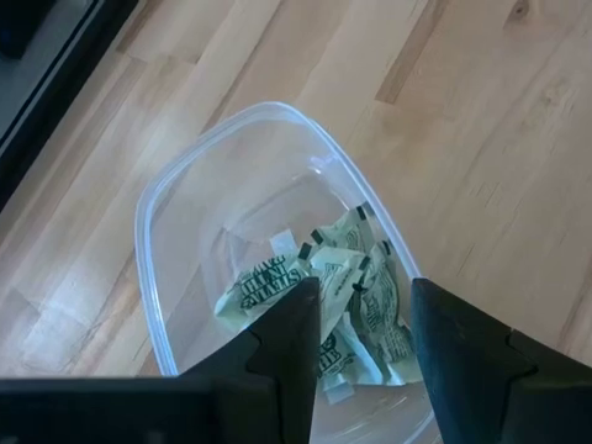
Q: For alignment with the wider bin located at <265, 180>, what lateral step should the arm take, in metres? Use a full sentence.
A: The sideways correction needed to align the end effector with the wider bin located at <265, 180> is 0.045 metres left.
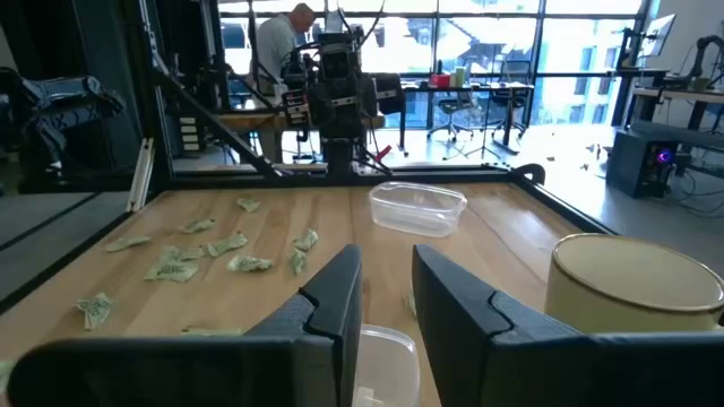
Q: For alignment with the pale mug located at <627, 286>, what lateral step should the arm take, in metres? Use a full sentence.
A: The sideways correction needed to align the end effector with the pale mug located at <627, 286> is 0.150 metres right.
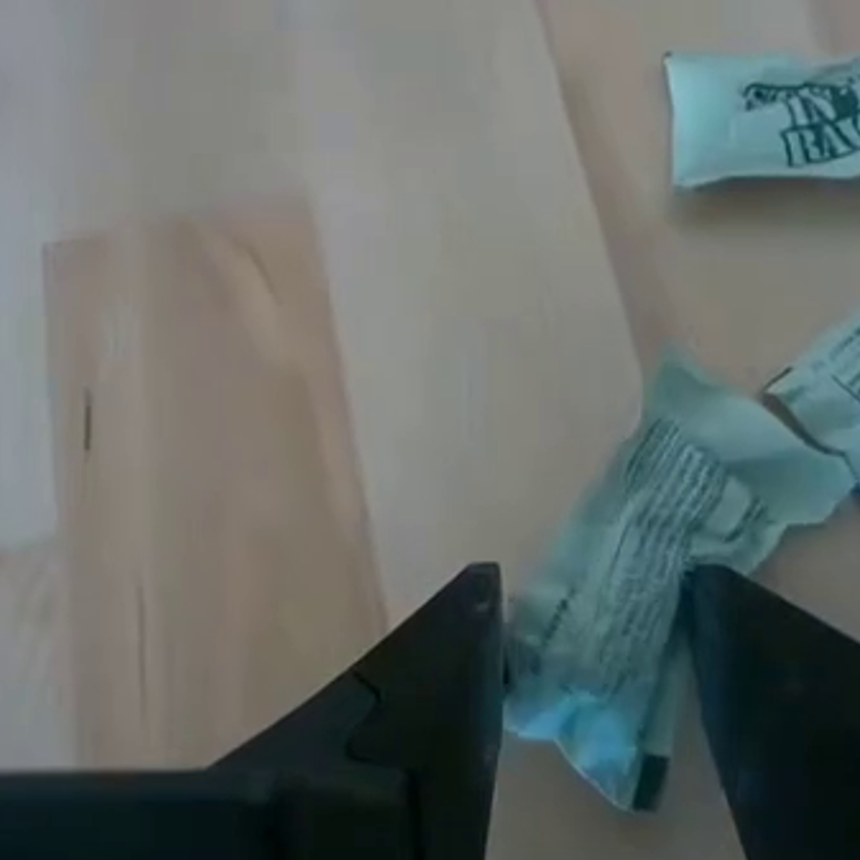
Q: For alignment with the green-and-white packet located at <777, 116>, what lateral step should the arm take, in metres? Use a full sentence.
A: The sideways correction needed to align the end effector with the green-and-white packet located at <777, 116> is 0.029 metres right.
